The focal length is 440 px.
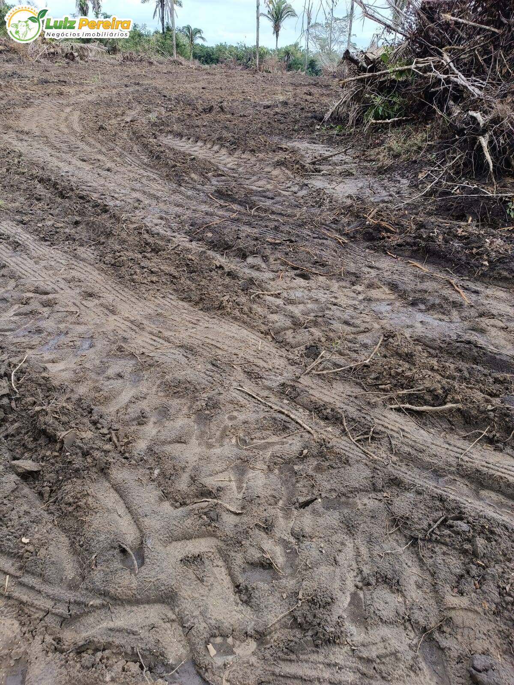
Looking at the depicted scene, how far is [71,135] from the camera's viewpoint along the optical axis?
7.83 meters

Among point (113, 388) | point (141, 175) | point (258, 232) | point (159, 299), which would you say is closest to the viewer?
point (113, 388)

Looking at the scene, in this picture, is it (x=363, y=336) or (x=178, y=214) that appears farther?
(x=178, y=214)

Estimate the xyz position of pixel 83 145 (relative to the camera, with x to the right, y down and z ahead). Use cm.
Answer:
(-291, -330, 741)

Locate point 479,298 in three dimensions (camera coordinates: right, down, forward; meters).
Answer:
(2.00, -0.39, 3.97)

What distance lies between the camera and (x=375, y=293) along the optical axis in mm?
4105

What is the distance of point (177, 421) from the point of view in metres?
2.86

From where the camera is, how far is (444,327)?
143 inches

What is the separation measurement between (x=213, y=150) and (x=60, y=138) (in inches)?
108

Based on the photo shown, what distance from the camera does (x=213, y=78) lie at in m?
15.7

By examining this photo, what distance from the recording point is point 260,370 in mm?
3254

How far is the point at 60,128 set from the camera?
26.9ft

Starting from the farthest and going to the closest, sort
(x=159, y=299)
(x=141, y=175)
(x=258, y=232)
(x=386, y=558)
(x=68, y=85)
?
(x=68, y=85) > (x=141, y=175) > (x=258, y=232) > (x=159, y=299) > (x=386, y=558)

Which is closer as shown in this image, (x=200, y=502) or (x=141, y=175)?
(x=200, y=502)

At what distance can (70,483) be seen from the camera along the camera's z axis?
248 centimetres

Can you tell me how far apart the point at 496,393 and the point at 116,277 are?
3395mm

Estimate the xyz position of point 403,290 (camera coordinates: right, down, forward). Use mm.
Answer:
(1361, -483, 4105)

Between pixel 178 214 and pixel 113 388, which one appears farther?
pixel 178 214

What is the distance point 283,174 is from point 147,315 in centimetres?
381

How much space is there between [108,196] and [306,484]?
15.4 feet

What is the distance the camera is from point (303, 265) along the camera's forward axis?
14.7 feet

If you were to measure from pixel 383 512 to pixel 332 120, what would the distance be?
841 cm

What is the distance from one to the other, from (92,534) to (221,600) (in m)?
0.74
